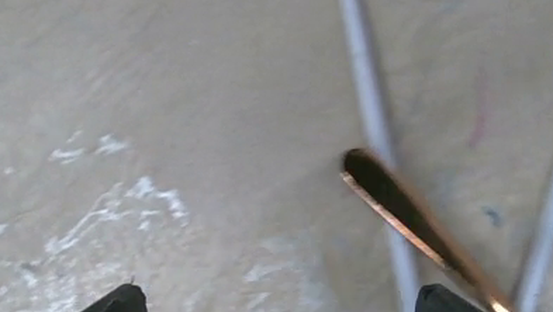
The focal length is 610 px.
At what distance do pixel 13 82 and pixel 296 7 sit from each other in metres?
0.10

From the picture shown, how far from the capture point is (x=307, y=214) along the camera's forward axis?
7.66 inches

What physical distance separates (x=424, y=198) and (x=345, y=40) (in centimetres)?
5.3

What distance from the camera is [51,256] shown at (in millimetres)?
216

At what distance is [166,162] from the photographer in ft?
0.67

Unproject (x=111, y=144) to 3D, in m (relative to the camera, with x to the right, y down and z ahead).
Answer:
(-0.055, -0.004, 0.207)

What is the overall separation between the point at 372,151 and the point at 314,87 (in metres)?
0.03

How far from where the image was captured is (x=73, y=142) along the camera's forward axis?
8.27 inches

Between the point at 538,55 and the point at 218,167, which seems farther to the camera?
the point at 218,167

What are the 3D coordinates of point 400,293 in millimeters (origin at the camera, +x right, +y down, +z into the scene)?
(39, 44, 190)

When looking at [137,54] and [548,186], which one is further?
[137,54]

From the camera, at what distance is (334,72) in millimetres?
189

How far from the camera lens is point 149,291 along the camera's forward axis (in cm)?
20.9

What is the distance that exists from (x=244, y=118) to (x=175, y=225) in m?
0.04

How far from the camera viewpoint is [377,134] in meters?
0.19

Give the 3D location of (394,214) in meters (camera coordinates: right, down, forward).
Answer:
(0.036, 0.018, 0.185)

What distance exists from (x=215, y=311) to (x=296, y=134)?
6.6 cm

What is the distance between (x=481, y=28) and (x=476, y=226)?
0.190 feet

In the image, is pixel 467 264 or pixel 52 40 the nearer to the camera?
pixel 467 264

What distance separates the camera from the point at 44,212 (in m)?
0.21

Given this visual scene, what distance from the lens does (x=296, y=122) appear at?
19.3cm
